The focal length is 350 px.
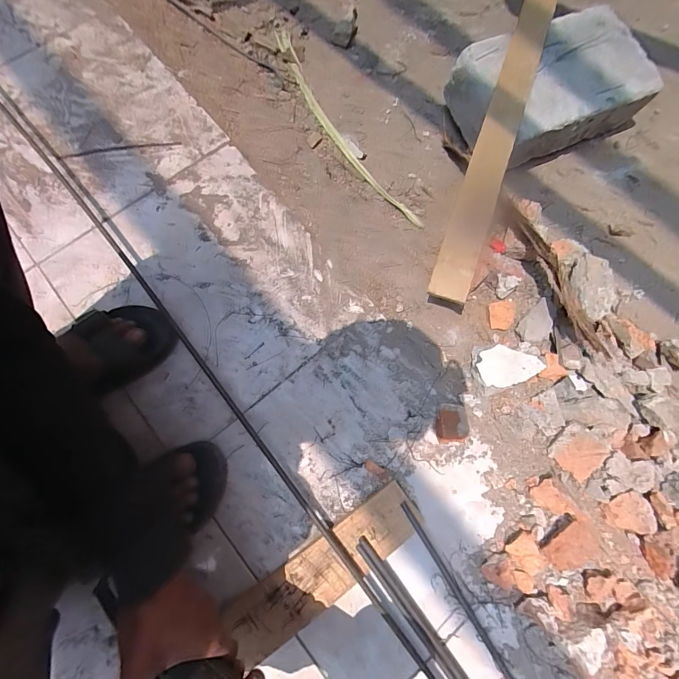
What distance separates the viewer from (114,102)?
63.4 cm

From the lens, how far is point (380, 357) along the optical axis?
1.789ft

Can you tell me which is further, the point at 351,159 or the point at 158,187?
the point at 351,159

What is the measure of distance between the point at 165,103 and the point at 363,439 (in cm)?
67.1

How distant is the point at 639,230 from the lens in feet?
2.151

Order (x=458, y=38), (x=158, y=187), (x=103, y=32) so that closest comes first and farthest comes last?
(x=158, y=187), (x=103, y=32), (x=458, y=38)

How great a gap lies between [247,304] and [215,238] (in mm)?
129

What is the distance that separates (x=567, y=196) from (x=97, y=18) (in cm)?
95.3

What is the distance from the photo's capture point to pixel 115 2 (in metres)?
0.713

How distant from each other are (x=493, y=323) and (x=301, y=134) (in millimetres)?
501

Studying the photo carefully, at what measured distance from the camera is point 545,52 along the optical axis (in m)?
0.599

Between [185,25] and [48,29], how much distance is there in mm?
245

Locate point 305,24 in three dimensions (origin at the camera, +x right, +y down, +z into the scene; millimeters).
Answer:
(-72, -661, 744)

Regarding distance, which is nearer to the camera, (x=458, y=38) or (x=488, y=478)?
(x=488, y=478)

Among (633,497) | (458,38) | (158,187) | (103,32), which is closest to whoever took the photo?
(633,497)

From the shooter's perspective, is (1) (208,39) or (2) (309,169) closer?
(2) (309,169)

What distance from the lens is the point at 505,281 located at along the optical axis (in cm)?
59.1

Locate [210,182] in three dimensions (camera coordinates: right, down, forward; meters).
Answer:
(-0.221, -0.268, 0.606)

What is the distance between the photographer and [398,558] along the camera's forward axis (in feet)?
1.543

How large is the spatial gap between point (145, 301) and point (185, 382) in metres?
0.141

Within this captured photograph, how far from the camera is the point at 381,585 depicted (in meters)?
0.464

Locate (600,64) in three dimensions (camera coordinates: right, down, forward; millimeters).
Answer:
(453, -479, 617)

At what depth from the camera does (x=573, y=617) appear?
0.440m
